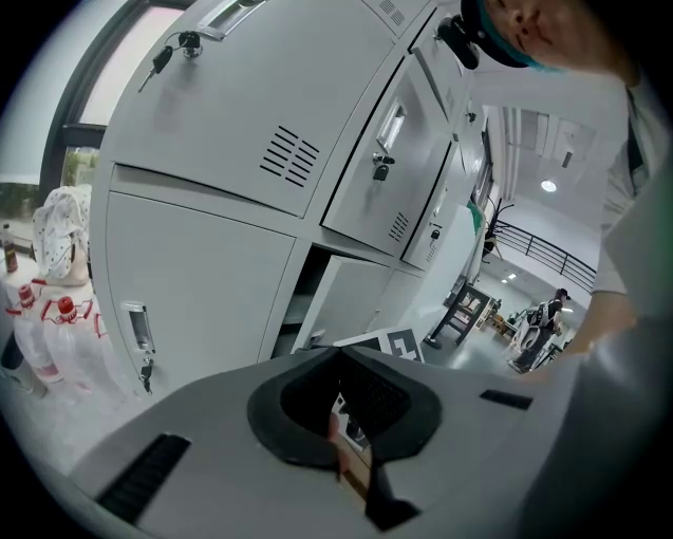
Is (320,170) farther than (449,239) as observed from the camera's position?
No

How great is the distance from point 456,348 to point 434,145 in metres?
2.297

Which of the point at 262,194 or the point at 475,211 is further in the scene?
the point at 475,211

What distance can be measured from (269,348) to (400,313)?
553 millimetres

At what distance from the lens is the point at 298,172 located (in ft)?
0.641

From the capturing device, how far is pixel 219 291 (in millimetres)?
203

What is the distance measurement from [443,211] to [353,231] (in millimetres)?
397

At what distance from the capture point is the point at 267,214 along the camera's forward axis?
0.200 meters

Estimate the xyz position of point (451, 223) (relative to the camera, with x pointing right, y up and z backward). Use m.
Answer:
(0.492, 0.197, -0.579)

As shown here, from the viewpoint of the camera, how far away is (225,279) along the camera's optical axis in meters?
0.203

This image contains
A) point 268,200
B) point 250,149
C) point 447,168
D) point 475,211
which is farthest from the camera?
point 475,211

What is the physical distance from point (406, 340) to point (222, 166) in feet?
0.943

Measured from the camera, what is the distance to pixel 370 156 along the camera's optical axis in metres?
0.222

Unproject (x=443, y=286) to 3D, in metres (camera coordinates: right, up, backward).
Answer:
(0.608, -0.100, -0.804)

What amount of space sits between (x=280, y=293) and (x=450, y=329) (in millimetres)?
2826

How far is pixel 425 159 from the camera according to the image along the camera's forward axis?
31.3 centimetres

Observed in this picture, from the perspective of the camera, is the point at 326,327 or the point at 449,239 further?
the point at 449,239

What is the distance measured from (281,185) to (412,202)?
0.317 metres

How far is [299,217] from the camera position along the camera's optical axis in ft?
0.750

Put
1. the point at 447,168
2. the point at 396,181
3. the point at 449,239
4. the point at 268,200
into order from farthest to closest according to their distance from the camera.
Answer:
the point at 449,239 > the point at 447,168 > the point at 396,181 > the point at 268,200

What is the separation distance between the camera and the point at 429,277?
645 mm

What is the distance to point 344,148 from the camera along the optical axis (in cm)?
21.4

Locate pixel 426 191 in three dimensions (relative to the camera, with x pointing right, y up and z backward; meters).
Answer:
(0.248, 0.216, -0.380)
